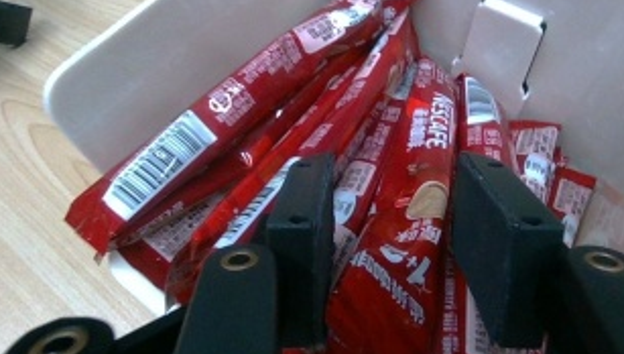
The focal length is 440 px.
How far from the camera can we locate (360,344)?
92 millimetres

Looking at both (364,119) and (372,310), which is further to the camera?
(364,119)

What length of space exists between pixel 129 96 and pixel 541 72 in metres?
0.14

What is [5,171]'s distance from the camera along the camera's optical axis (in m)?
0.24

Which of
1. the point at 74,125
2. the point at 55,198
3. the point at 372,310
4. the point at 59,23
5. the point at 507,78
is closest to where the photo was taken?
the point at 372,310

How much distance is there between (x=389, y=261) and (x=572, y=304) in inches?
1.74

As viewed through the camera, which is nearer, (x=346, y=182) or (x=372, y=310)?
(x=372, y=310)

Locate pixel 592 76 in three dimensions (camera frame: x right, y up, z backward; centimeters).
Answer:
(9.8, 3.5, -14.6)

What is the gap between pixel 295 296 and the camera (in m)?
0.07

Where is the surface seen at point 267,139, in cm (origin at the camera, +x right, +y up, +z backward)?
(-1.4, 1.2, -14.2)

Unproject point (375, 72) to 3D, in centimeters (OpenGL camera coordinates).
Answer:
(2.2, 3.6, -14.9)

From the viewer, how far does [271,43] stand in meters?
0.14

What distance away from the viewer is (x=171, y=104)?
0.444ft

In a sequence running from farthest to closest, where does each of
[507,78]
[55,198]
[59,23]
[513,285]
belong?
[59,23]
[55,198]
[507,78]
[513,285]

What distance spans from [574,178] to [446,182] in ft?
0.32

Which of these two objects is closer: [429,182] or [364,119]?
[429,182]

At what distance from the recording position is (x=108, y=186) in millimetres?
121

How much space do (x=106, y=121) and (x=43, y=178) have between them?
0.14 metres

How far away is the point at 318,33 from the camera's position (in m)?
0.15

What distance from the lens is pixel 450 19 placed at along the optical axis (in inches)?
6.74

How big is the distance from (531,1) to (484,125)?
0.04 metres

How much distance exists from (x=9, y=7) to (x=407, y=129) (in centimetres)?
25.1

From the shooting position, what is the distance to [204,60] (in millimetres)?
137
